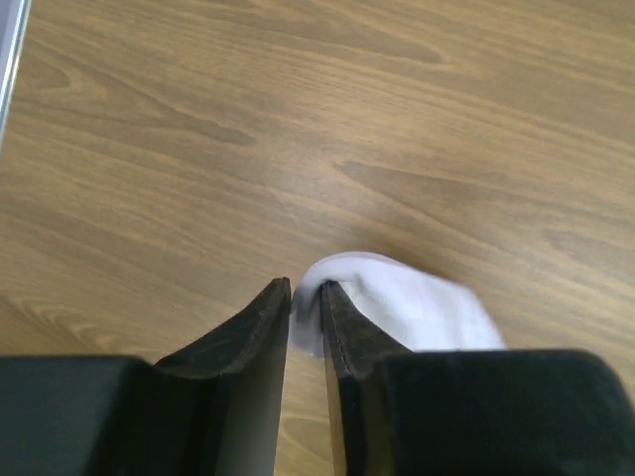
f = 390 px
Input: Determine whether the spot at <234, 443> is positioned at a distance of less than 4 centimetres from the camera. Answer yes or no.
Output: No
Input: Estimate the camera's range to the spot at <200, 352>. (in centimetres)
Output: ~7.8 centimetres
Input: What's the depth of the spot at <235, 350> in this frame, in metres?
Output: ~0.080 metres
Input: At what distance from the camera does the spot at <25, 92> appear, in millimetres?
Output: ~263 millimetres
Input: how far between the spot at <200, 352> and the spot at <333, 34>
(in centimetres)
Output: ~20.1 centimetres
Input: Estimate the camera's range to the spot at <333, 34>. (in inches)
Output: ~8.6 inches
